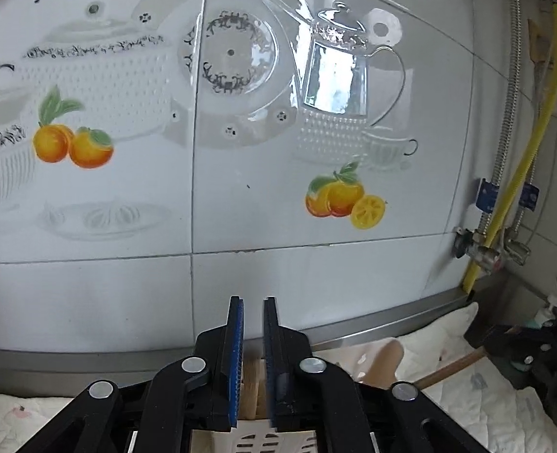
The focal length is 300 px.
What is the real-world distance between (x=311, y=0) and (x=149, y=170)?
0.192 metres

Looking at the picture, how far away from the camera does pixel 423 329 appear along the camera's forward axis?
0.389 meters

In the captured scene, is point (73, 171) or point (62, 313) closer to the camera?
point (73, 171)

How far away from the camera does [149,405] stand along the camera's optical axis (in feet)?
0.180

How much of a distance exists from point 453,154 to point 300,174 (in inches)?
8.65

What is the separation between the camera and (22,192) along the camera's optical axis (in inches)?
6.57

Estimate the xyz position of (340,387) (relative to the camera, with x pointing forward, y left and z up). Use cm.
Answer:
(6.7, -1.6, -4.0)

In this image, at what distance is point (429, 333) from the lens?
0.400 m

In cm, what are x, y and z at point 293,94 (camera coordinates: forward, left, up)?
(22.5, -1.3, 10.6)

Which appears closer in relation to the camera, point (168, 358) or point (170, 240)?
point (170, 240)

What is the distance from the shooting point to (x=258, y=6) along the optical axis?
18.5cm

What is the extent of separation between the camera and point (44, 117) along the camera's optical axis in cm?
15.6

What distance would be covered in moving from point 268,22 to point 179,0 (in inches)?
2.75

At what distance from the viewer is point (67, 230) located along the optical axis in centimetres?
19.4

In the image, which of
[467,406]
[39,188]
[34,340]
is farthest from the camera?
[467,406]

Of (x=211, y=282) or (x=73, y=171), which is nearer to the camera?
(x=73, y=171)

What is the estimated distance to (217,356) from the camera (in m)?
0.081

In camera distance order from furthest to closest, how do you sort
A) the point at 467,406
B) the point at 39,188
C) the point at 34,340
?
the point at 467,406, the point at 34,340, the point at 39,188

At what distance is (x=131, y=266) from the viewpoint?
228mm

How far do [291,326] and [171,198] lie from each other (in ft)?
0.642

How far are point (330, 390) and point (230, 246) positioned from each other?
0.200m

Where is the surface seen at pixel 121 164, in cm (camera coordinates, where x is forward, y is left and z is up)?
(19.5, 11.4, 4.6)
